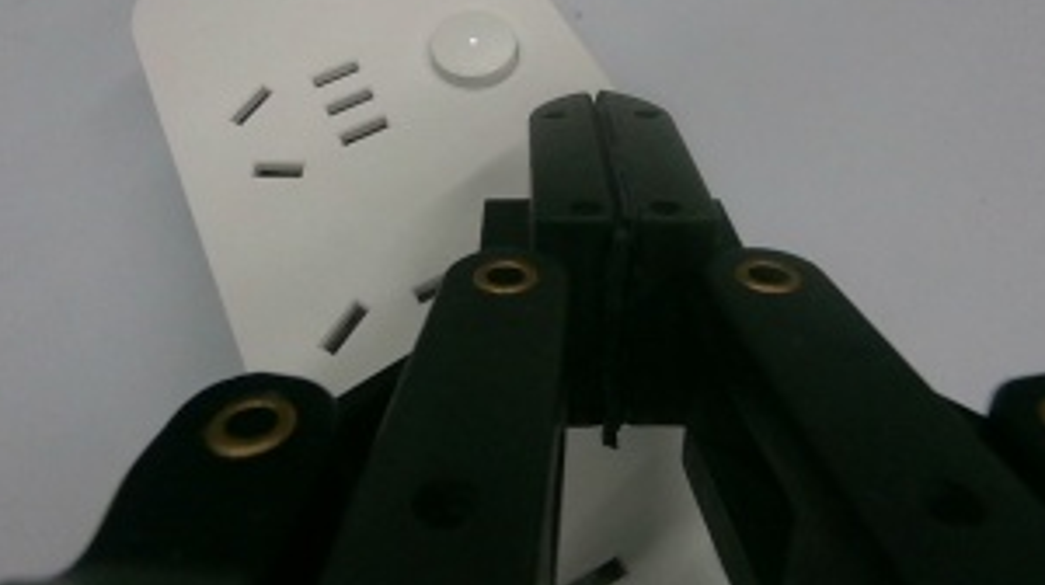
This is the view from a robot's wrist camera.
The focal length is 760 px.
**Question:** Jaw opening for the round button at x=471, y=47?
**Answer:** 1.4 cm.

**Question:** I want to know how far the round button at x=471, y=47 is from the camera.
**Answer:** 12.3 cm.

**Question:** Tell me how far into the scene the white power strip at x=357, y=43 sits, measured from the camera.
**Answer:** 12.6 cm.

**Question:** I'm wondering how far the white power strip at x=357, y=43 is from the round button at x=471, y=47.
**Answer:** 2.0 cm.

